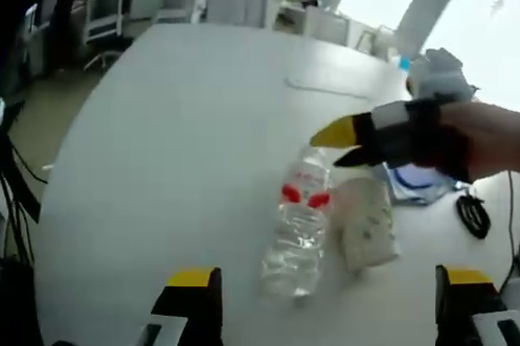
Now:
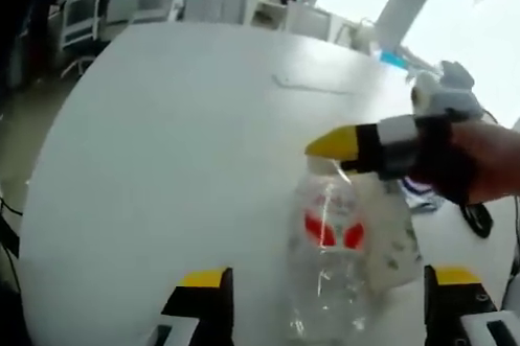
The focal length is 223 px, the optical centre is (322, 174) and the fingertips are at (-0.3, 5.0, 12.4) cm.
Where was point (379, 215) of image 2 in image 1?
[356, 195]
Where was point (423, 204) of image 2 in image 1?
[413, 198]
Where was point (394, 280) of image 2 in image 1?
[370, 259]
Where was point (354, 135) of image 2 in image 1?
[351, 124]
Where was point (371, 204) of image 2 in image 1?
[351, 184]
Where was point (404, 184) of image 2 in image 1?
[396, 177]
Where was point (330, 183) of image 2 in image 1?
[310, 161]
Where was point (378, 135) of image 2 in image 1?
[372, 121]
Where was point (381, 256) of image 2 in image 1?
[354, 231]
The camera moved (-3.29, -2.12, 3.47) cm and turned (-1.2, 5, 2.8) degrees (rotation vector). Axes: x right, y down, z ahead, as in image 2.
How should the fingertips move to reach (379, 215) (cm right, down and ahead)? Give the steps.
In image 1: (356, 195)
Lens distortion: small
Without the rotation = (356, 195) rotated by (1.2, -5, -2.8) degrees = (337, 189)
Shift in x = 337 - 379 = -42 px
Pixels from centre = 337 - 322 = 15 px
Depth = (focal length * move right - pixels from centre * move ahead) / shift = (223 * (-3.29) - 15 * 3.47) / (-42) = (-733.67 - 52.05) / (-42) = -785.72 / (-42) = 18.7 cm
Right of the camera ≈ 5.0 cm
Down from the camera ≈ 3.6 cm
From the fingertips = (right, down, depth) - fingertips = (5.0, 3.6, 18.7) - (-0.3, 5.0, 12.4) = (5.3, -1.4, 6.3) cm
Between the fingers? no
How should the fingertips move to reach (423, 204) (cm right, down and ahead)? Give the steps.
In image 1: (413, 198)
Lens distortion: small
Without the rotation = (413, 198) rotated by (1.2, -5, -2.8) degrees = (392, 189)
Shift in x = 392 - 423 = -31 px
Pixels from centre = 392 - 322 = 70 px
Depth = (focal length * move right - pixels from centre * move ahead) / shift = (223 * (-3.29) - 70 * 3.47) / (-31) = (-733.67 - 242.9) / (-31) = -976.57 / (-31) = 31.5 cm
Right of the camera ≈ 15.5 cm
Down from the camera ≈ 4.5 cm
From the fingertips = (right, down, depth) - fingertips = (15.5, 4.5, 31.5) - (-0.3, 5.0, 12.4) = (15.8, -0.5, 19.1) cm
Between the fingers? no
